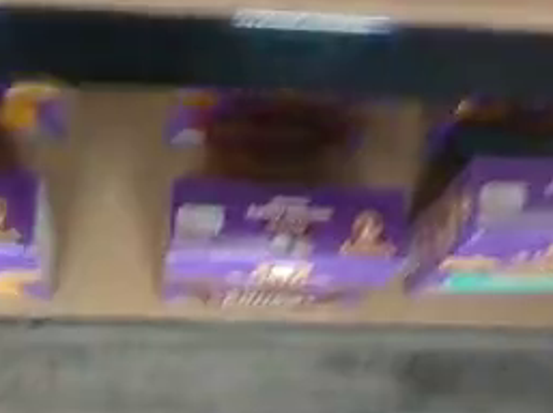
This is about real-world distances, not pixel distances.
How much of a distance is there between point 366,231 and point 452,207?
0.090 metres

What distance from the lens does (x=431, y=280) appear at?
2.950 ft

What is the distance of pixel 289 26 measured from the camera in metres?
0.311

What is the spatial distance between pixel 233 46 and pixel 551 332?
0.754 metres

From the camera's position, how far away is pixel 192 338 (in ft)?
3.272

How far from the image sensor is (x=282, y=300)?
888mm

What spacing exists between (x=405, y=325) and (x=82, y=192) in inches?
10.12

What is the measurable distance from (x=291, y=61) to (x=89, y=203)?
618 millimetres

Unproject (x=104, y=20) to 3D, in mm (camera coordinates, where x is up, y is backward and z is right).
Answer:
(44, -309, -41)

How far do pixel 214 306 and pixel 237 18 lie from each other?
0.636 m

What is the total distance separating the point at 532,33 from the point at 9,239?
469 mm

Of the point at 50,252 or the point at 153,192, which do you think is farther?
the point at 153,192

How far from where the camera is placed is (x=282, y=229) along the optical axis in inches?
29.33

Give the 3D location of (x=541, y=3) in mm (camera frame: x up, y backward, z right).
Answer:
(46, -303, 60)

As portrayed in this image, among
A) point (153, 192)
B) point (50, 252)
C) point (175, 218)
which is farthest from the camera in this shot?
point (153, 192)

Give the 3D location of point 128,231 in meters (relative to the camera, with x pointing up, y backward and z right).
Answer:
(-0.018, -0.935, -0.108)

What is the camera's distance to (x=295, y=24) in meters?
0.310

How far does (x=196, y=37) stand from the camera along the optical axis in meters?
0.318

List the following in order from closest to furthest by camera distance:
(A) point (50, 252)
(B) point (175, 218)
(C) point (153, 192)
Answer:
(B) point (175, 218) → (A) point (50, 252) → (C) point (153, 192)

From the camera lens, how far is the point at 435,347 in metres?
1.017

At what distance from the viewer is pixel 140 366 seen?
989mm
